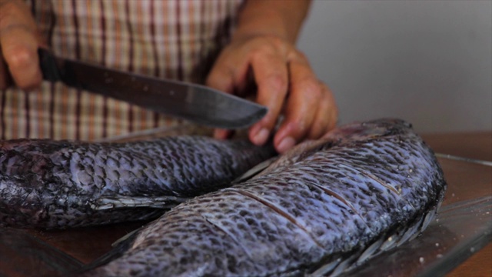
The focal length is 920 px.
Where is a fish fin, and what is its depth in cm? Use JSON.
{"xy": [136, 201], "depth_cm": 59.9}
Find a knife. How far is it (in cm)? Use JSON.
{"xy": [154, 93], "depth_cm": 78.1}
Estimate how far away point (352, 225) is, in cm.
56.1
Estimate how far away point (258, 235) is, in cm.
54.0
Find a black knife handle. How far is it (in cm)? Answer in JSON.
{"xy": [48, 65], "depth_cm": 80.4}
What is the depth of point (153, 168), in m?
0.636
